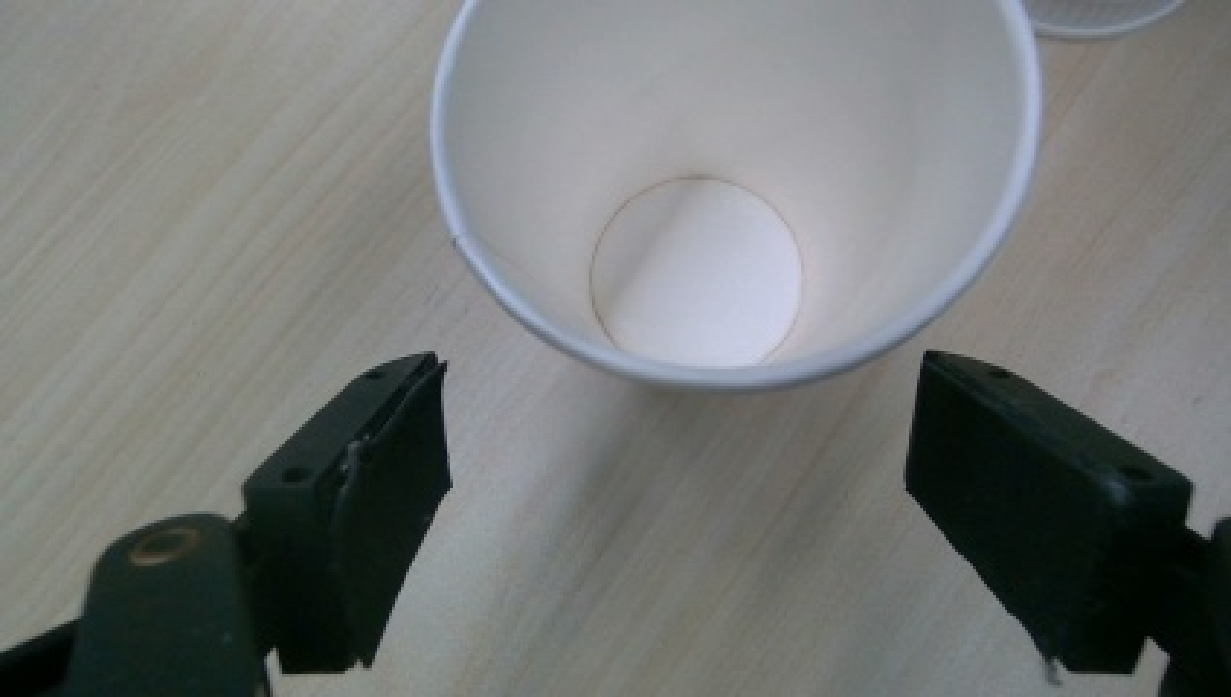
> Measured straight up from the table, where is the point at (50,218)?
The point at (50,218) is 0.0 centimeters above the table.
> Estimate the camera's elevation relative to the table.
The lens's height over the table is 16.5 centimeters.
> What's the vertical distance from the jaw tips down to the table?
To bring its tips level with the table, the hand must descend 5.2 centimeters.
